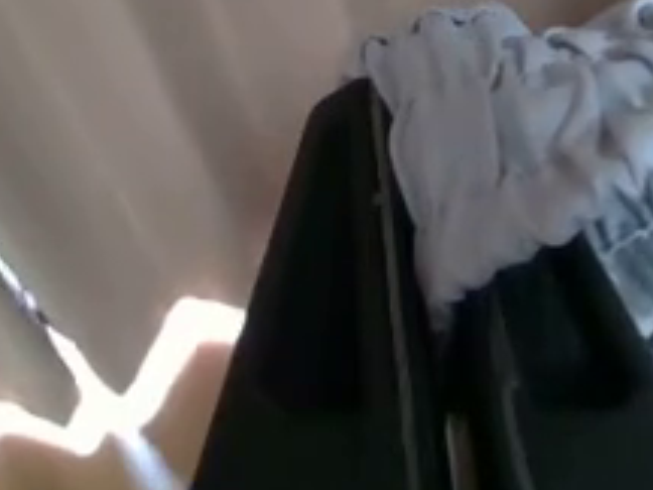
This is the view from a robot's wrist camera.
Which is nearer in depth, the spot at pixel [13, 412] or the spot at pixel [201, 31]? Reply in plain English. That would be the spot at pixel [201, 31].
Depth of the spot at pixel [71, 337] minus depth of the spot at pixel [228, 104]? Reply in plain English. It's 5.3 inches deeper.
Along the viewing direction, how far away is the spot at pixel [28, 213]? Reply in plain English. The camera is 32.3 inches from the spot at pixel [28, 213].
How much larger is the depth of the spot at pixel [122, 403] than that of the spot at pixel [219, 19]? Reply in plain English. By about 12.4 inches.
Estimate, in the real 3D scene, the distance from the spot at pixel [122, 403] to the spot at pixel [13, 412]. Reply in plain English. ~4.5 inches
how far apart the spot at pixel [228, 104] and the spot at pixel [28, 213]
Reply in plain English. 7.5 inches
